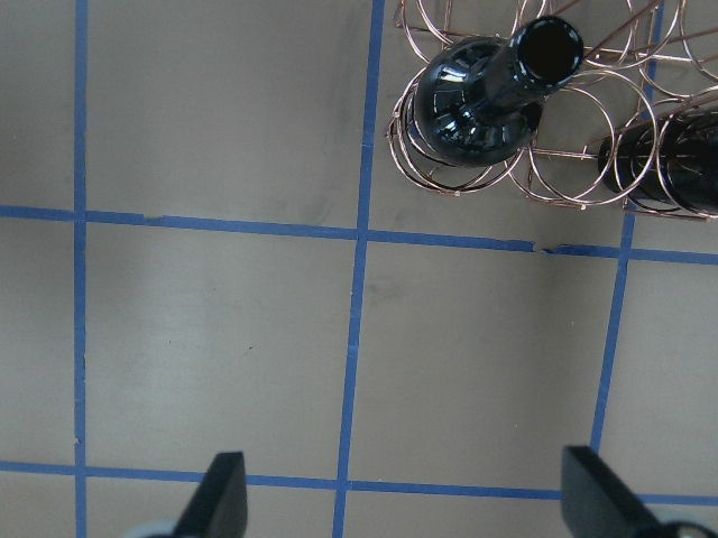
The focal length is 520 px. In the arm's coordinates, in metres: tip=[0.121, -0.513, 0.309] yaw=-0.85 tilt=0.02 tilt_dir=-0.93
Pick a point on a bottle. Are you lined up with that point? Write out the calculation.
Bottle: pixel (482, 92)
Spot straight below the gripper: (368, 301)
Offset right in the picture ≈ 0.050 m
Offset up in the picture ≈ 0.133 m
Picture right, in the arm's axes = (cos(yaw), sin(yaw)) = (cos(-0.85), sin(-0.85)) = (0.660, -0.751)
Picture up, in the arm's axes = (-sin(yaw), cos(yaw)) = (0.751, 0.660)
Move = offset right × picture right + offset up × picture up = 0.050 × (0.660, -0.751) + 0.133 × (0.751, 0.660) = (0.133, 0.050) m
New position = tip + move = (0.121, -0.513) + (0.133, 0.050) = (0.254, -0.463) m
Distance to move = √(0.133² + 0.050²) = 0.142 m
Lined up (within 0.02 m)? 0.142 ≥ 0.02, so no
